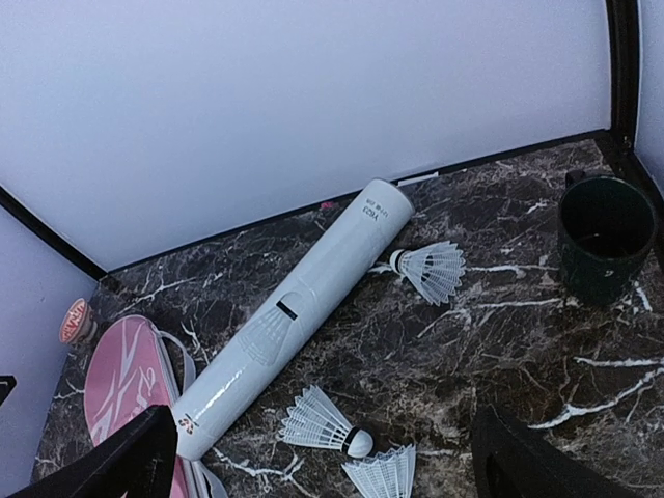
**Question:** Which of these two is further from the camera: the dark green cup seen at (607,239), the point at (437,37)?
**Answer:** the point at (437,37)

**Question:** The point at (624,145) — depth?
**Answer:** approx. 325 millimetres

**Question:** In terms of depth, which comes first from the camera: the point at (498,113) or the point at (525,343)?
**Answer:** the point at (525,343)

